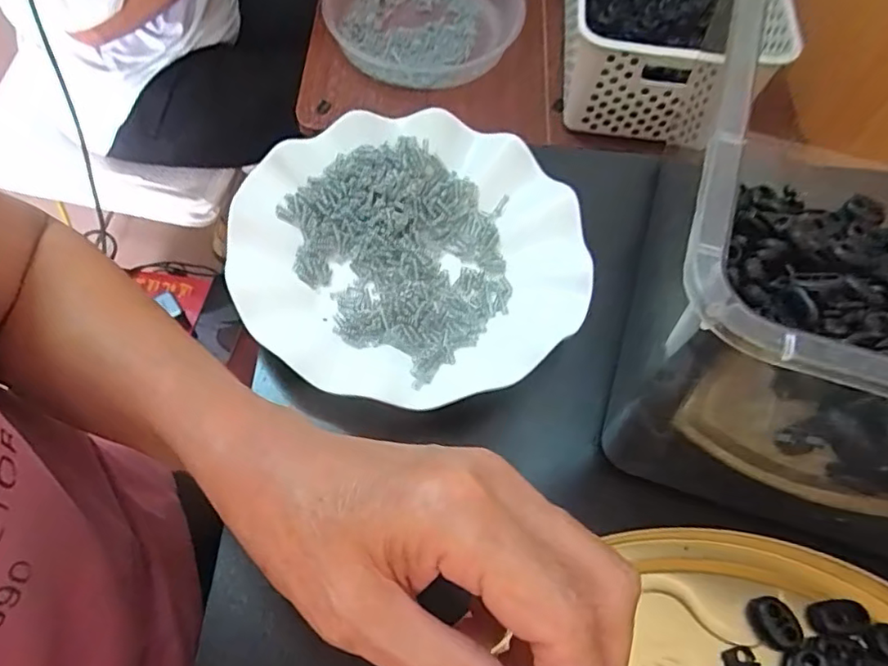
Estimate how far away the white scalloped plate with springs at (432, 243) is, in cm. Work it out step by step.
Edge pixels: (223, 268), (594, 268)
Actual size: about 19.7 cm
Size in the image = 594 - 223 = 371 px
Focal length: about 590 px
Distance from the camera = focal length * actual size / size in the image = 590 * 19.7 / 371 = 31.3 cm
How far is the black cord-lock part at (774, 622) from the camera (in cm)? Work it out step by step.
Edge pixels: (757, 597), (793, 652)
Actual size: about 2.8 cm
Size in the image = sqrt((793 - 757)^2 + (652 - 597)^2) = 66 px
Distance from the camera = focal length * actual size / size in the image = 590 * 2.8 / 66 = 25.0 cm
